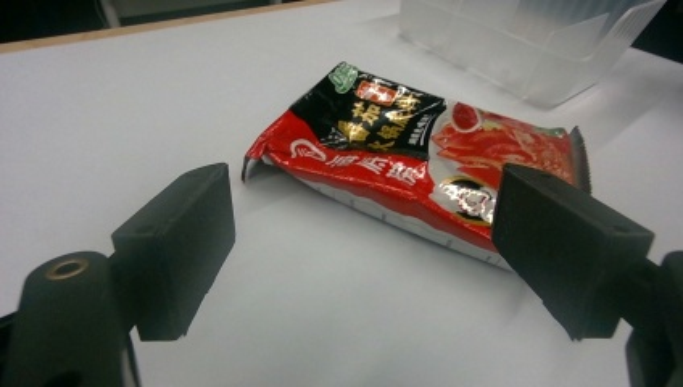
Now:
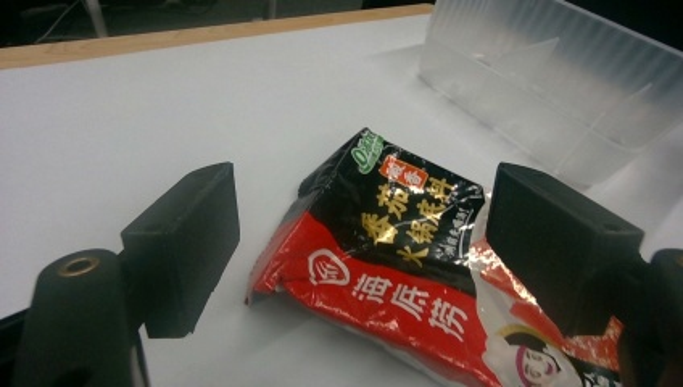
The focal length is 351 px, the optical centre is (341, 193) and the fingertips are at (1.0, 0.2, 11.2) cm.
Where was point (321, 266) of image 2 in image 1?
[302, 151]
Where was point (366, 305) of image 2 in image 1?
[336, 168]
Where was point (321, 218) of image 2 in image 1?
[301, 114]
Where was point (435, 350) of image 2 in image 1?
[389, 187]
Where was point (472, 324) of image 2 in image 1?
[423, 177]
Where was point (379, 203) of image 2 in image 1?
[354, 115]
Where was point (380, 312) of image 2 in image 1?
[347, 170]
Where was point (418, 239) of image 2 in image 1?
[386, 136]
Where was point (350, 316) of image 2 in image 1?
[322, 173]
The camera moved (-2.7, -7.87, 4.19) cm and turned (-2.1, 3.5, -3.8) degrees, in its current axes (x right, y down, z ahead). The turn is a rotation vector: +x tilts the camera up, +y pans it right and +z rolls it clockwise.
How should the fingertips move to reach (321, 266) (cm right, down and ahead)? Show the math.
Same point in image 1: (302, 151)
Lens distortion: small
With the camera's turn undone = (302, 151) rotated by (2.1, -3.5, 3.8) degrees = (283, 134)
Parallax in y = 134 − 266 = -132 px
Pixels from centre = 134 − 193 = -59 px
Depth = (focal length × move down − pixels from centre × move ahead) / parallax = (351 × (-7.87) − (-59) × 4.19) / (-132) = (-2762.37 − (-247.21)) / (-132) = -2515.16 / (-132) = 19.1 cm
Right of the camera = (x − centre x) × depth / focal length = (321 − 341) × 19.1 / 351 = -1.1 cm
Down from the camera = (y − centre y) × depth / focal length = (266 − 193) × 19.1 / 351 = 4.0 cm
Offset = (right, down, depth) − fingertips = (-1.1, 4.0, 19.1) − (1.0, 0.2, 11.2) = (-2.1, 3.8, 7.9) cm
Between the fingers? no
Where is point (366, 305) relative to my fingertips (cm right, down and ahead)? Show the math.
Same point in image 1: (336, 168)
Lens distortion: small
With the camera's turn undone = (336, 168) rotated by (2.1, -3.5, 3.8) degrees = (317, 154)
Parallax in y = 154 − 305 = -151 px
Pixels from centre = 154 − 193 = -39 px
Depth = (focal length × move down − pixels from centre × move ahead) / parallax = (351 × (-7.87) − (-39) × 4.19) / (-151) = (-2762.37 − (-163.41)) / (-151) = -2598.96 / (-151) = 17.2 cm
Right of the camera = (x − centre x) × depth / focal length = (366 − 341) × 17.2 / 351 = 1.2 cm
Down from the camera = (y − centre y) × depth / focal length = (305 − 193) × 17.2 / 351 = 5.5 cm
Offset = (right, down, depth) − fingertips = (1.2, 5.5, 17.2) − (1.0, 0.2, 11.2) = (0.2, 5.3, 6.0) cm
Between the fingers? no
